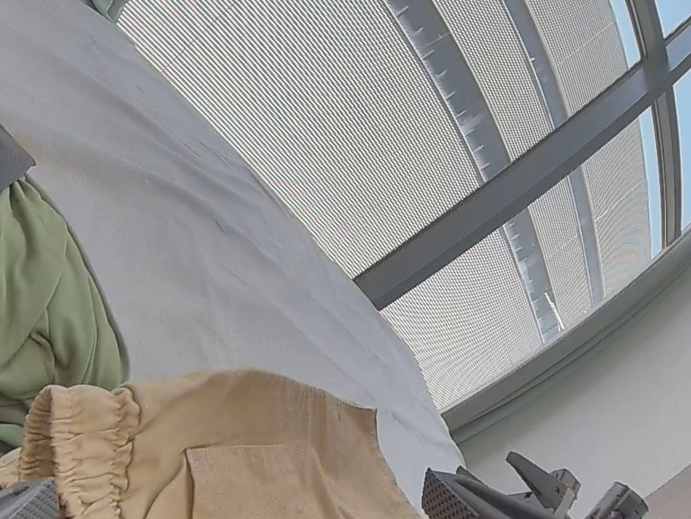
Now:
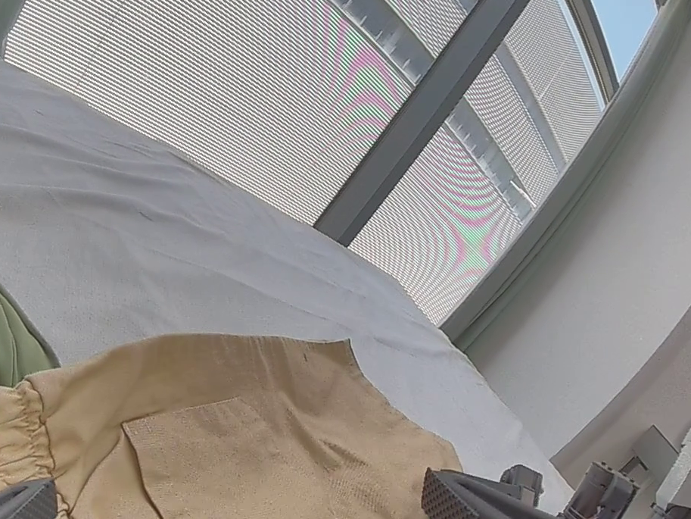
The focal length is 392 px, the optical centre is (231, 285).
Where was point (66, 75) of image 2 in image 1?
[168, 60]
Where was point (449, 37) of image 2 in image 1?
[532, 142]
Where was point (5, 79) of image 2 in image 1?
[115, 45]
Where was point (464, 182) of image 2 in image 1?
[501, 284]
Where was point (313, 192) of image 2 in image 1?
[358, 250]
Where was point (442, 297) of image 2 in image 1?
[448, 388]
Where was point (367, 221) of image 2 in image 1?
[402, 295]
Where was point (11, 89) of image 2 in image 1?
[119, 57]
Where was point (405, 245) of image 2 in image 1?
[429, 328]
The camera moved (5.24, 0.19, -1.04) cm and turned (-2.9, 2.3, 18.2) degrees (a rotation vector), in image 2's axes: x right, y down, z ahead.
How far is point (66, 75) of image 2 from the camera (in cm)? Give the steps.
Same point in image 1: (168, 60)
Lens distortion: too large to triangulate
Depth by eye: about 95.6 cm
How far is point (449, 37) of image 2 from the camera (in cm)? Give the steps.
Same point in image 1: (532, 142)
Lens distortion: too large to triangulate
Depth by eye: about 124.6 cm
